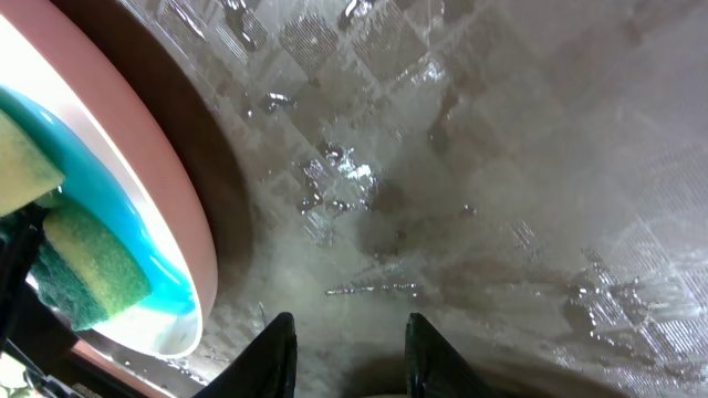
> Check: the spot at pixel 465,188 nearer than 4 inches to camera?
yes
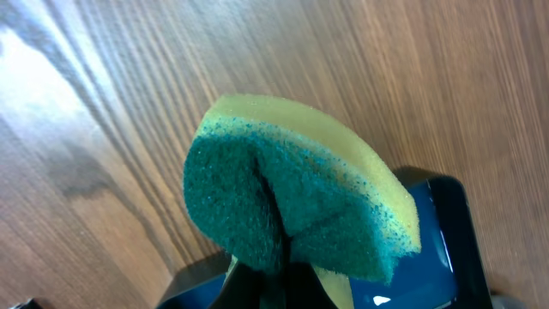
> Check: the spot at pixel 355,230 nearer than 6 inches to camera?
yes
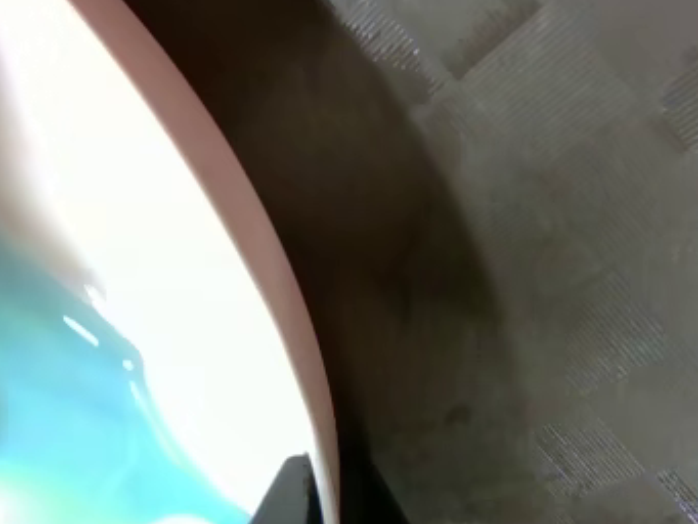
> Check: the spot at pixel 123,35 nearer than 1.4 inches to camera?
no
